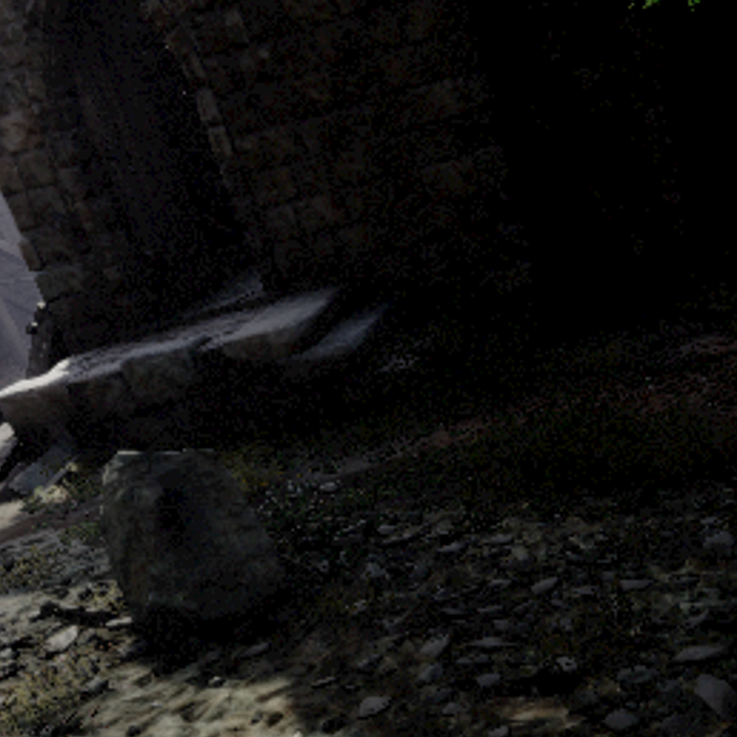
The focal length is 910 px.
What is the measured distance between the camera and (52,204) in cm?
1247

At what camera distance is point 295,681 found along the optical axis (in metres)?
3.99

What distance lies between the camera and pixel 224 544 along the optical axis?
494 cm

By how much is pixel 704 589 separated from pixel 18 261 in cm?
2790

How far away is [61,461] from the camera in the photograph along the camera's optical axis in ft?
33.4

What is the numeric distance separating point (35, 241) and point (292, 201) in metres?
3.30

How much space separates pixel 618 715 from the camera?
9.78 ft

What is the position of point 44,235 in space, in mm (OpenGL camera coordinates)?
(-3786, 1439, -12612)

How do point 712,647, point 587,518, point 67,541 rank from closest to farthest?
point 712,647, point 587,518, point 67,541

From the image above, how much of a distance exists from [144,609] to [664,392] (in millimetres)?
4439

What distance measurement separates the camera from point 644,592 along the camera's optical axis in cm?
393

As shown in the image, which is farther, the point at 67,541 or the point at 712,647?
the point at 67,541

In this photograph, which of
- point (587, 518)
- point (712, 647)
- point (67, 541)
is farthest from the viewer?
point (67, 541)

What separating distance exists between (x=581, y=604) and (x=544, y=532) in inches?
39.5

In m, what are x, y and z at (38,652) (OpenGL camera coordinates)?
(-1.73, -1.58, -5.14)

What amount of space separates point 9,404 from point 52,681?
6606 mm

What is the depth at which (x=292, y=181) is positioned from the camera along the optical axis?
11.7 metres

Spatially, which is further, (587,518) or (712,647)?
(587,518)

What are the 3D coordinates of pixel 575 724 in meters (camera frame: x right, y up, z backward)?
(0.74, -1.29, -3.06)

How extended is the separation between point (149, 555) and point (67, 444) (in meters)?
6.01

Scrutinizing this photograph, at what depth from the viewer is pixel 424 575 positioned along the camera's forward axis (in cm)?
476

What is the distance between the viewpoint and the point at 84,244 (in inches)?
493
